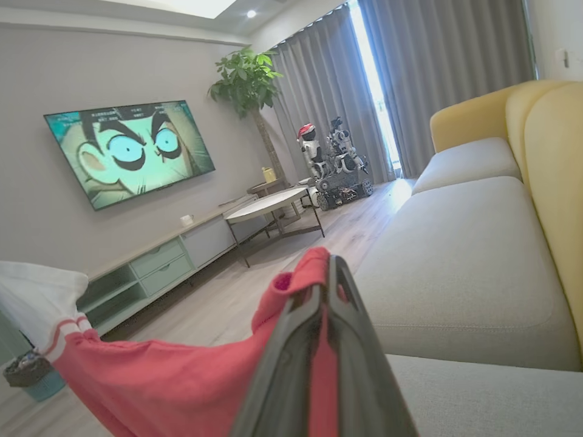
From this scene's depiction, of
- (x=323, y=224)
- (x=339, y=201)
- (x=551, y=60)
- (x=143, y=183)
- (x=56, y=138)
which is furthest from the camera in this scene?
(x=339, y=201)

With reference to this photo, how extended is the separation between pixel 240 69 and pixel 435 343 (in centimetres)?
344.2

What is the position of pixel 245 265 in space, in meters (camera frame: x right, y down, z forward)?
(-0.408, 0.427, 2.720)

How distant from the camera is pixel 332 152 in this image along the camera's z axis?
376.5 centimetres

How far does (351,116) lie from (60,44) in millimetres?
2882

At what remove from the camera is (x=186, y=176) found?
9.899 feet

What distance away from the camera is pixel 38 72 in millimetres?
2351

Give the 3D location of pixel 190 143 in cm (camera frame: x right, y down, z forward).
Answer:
(-98.7, -73.6, 314.1)

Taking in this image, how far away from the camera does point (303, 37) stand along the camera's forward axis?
387.3 cm

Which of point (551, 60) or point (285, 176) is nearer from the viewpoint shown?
point (551, 60)

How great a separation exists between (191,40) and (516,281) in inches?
151.36

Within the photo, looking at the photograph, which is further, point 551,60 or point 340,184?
point 340,184

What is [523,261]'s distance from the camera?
27.44 inches

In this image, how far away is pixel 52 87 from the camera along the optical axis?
2.401 m

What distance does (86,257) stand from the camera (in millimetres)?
2332

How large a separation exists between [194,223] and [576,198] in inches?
100.25

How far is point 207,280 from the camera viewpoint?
2763 mm

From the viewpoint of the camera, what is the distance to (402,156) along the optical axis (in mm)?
3676

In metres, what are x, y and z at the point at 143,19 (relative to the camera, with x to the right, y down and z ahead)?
(-1.383, -1.866, 3.032)

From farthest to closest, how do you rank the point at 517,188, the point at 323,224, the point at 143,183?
the point at 323,224, the point at 143,183, the point at 517,188

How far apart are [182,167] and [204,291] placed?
1238mm

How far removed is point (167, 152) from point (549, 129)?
2.873 meters

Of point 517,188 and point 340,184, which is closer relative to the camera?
point 517,188
